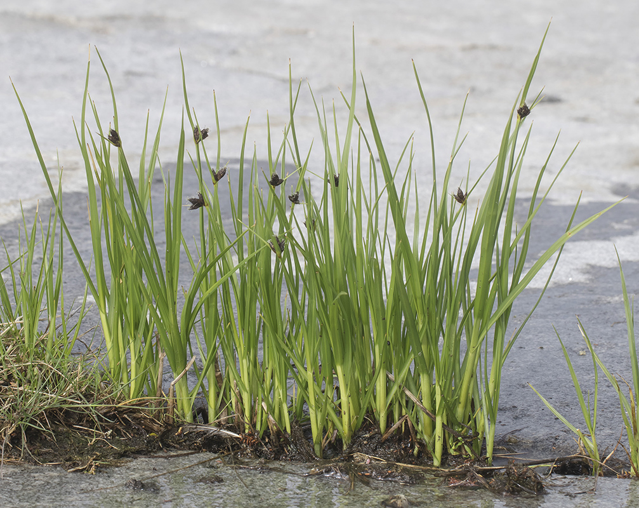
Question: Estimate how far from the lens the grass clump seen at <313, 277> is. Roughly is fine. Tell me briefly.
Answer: Looks like 81 cm.

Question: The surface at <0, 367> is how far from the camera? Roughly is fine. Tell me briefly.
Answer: That's 87 cm.

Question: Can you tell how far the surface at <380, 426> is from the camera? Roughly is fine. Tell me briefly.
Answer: Somewhere near 85 cm.

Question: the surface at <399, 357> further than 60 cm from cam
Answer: Yes

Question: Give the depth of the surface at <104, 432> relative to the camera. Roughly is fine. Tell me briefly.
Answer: Maybe 87 cm.

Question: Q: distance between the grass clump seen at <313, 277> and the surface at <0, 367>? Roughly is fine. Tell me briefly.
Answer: Around 29 cm.

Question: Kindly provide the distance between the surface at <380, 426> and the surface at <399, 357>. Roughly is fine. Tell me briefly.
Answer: 6 cm or so.

